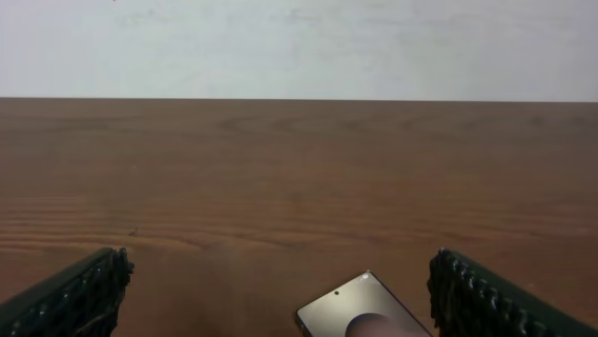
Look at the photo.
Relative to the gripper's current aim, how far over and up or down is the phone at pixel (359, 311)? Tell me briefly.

6 cm right and 15 cm down in the tool frame.

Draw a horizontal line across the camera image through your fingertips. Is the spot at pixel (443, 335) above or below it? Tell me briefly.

In the camera image, the spot at pixel (443, 335) is below the fingertips.

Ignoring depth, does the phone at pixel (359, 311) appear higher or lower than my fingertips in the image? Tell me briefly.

In the image, the phone at pixel (359, 311) appears lower than the fingertips.

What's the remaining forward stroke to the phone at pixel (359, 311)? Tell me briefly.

About 11 cm along the axis.

